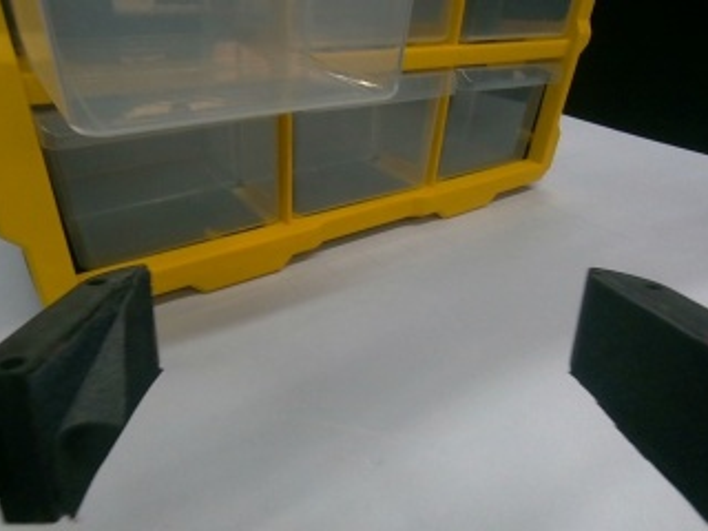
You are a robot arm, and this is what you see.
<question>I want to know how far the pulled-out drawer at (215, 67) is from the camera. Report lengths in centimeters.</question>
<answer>16.4</answer>
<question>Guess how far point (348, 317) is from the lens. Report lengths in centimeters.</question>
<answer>25.8</answer>
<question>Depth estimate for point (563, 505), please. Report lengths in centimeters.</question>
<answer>17.5</answer>
